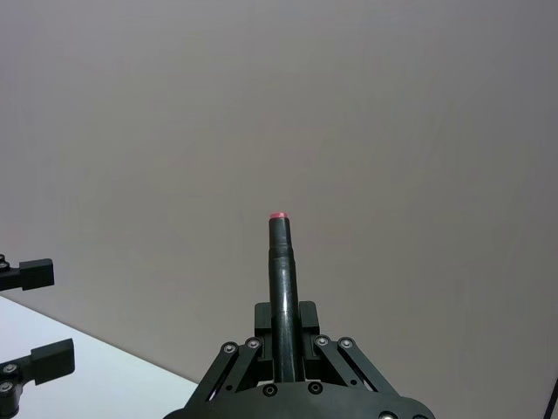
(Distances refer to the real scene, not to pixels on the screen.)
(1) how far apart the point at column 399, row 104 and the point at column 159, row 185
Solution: 26 cm
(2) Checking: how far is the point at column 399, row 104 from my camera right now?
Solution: 27 cm
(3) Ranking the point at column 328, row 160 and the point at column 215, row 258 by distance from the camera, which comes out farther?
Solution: The point at column 215, row 258
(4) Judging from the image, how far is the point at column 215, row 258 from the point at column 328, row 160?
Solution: 16 cm
